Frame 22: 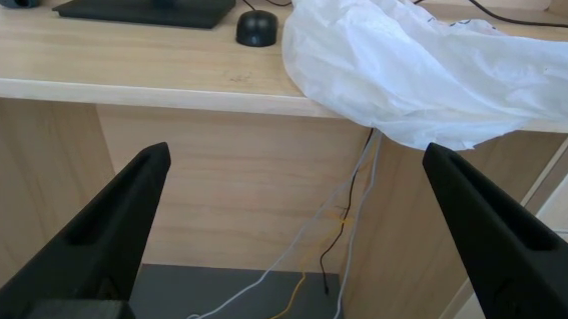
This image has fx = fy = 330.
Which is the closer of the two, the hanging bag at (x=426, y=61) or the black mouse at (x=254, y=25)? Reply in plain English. Should be the hanging bag.
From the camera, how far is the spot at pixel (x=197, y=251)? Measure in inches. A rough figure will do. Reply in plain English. Depth: 44 inches.
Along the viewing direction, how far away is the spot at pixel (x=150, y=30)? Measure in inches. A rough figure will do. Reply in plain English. Somewhere near 17 inches.
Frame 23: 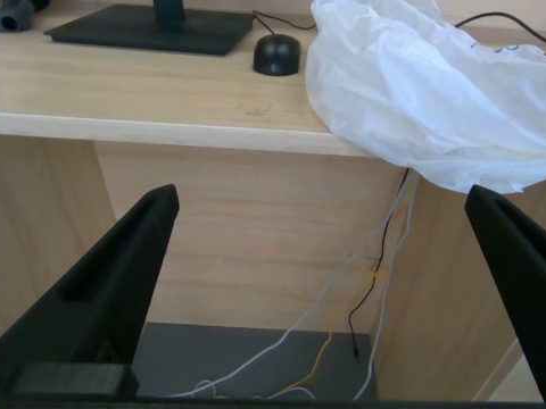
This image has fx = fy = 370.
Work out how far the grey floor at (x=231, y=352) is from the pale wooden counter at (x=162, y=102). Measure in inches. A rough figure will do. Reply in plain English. Around 36 inches, point to point.
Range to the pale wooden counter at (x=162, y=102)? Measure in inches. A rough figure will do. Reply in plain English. 13 inches from the camera.
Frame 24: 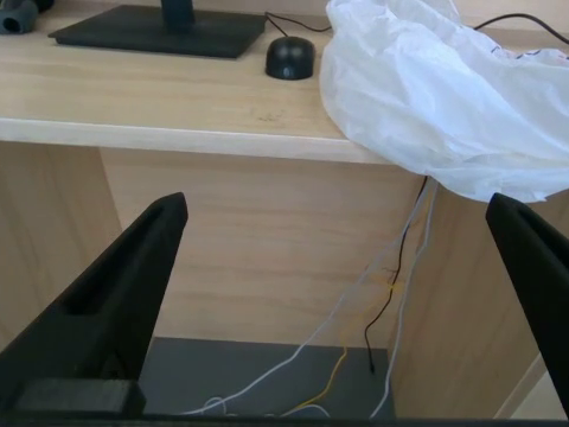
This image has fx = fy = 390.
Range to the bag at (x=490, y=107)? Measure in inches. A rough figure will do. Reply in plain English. Approximately 9 inches.
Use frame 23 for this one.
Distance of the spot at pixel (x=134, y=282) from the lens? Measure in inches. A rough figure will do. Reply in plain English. I'd estimate 4 inches.
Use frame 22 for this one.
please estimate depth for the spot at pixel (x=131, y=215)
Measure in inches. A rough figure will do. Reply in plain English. About 4 inches.
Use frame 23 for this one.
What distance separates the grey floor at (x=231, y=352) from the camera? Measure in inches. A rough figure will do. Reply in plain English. About 43 inches.
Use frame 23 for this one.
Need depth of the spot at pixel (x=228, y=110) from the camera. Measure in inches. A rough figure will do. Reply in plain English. Close to 13 inches.
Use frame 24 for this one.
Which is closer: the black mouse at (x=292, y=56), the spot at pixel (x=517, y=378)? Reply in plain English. Going with the black mouse at (x=292, y=56).
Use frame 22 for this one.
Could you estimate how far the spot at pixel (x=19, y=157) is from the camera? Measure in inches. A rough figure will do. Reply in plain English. About 23 inches.
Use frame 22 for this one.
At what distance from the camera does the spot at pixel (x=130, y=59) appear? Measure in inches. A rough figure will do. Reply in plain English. The depth is 14 inches.
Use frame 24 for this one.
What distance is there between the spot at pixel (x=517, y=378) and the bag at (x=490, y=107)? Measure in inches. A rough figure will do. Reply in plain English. Estimated: 17 inches.
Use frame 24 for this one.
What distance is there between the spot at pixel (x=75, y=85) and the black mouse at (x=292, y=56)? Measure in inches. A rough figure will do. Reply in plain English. That's roughly 8 inches.
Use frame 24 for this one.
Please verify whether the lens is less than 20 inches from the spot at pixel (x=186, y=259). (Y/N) N.
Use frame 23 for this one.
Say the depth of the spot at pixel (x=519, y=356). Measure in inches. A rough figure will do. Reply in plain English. Its depth is about 17 inches.
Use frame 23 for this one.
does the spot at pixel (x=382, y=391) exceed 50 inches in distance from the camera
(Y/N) N.
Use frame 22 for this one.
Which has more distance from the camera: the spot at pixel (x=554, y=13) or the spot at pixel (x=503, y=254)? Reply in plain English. The spot at pixel (x=554, y=13) sits farther back.
